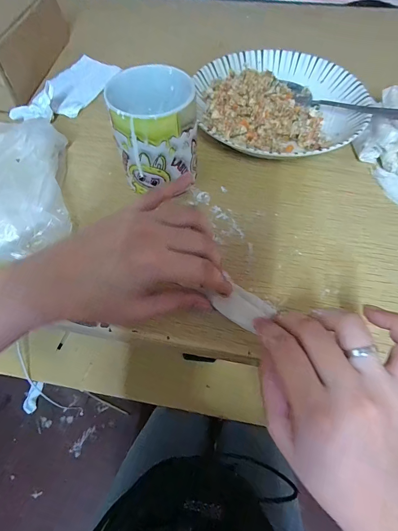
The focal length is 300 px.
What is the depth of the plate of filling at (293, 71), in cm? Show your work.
Opposite edges: (197, 112), (374, 101)
Actual size ~ 21.6 cm
Size in the image = sqrt((374 - 197)**2 + (112 - 101)**2) = 177 px
Depth = focal length * actual size / size in the image = 300 * 21.6 / 177 = 36.6 cm
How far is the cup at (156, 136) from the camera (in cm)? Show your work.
Opposite edges: (148, 64), (148, 190)
Actual size ~ 12.5 cm
Size in the image = 190 - 64 = 126 px
Depth = focal length * actual size / size in the image = 300 * 12.5 / 126 = 29.8 cm
